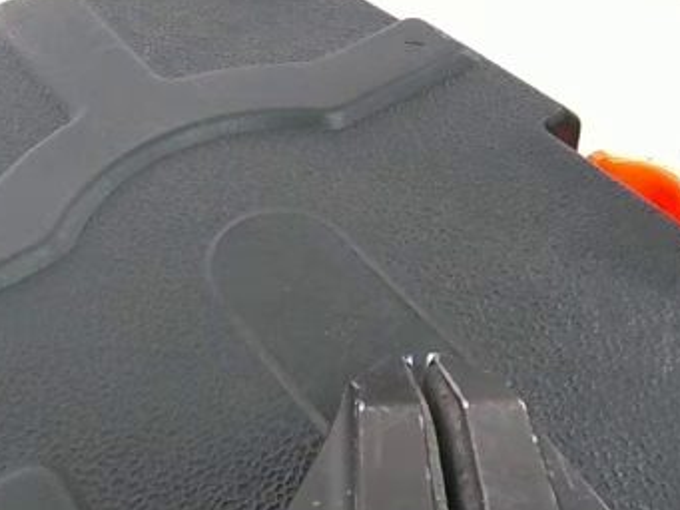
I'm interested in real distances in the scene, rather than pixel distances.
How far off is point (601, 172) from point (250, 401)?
0.273 feet

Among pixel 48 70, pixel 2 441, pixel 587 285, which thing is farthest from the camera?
pixel 48 70

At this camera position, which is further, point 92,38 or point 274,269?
point 92,38

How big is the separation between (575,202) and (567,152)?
0.01 meters

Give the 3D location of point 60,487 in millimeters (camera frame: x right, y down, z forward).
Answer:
(-38, 31, 104)

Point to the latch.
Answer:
(647, 194)

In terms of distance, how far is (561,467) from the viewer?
2.78 inches

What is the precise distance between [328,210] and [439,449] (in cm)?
8.0

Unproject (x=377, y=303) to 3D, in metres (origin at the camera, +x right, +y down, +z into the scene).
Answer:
(0.006, 0.008, 0.130)

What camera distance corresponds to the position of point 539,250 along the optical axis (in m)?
0.14

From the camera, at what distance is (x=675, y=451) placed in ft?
0.35

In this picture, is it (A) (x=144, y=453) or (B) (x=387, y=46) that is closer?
(A) (x=144, y=453)

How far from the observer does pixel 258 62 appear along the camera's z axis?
0.516ft

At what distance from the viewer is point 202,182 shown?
0.13 metres

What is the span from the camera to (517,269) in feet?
0.44

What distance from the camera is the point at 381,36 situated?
0.516 feet

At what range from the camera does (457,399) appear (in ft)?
0.26
